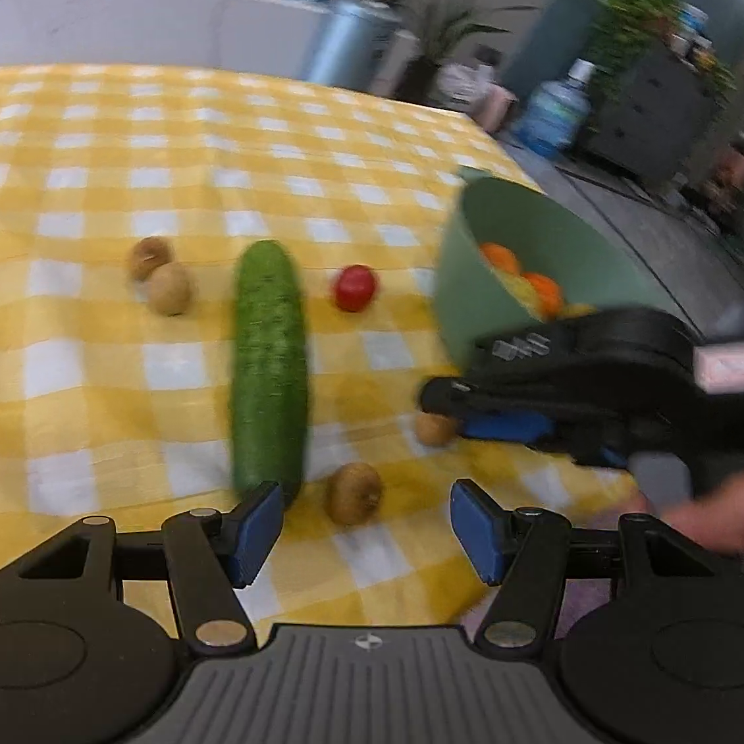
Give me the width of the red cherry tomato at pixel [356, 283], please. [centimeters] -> Roughly 2.4 centimeters
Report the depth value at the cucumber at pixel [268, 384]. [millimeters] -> Roughly 196 millimeters
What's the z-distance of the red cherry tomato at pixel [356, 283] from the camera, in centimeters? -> Roughly 28.1 centimeters
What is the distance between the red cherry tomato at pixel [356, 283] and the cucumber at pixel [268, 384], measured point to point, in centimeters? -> Roughly 10.8 centimeters
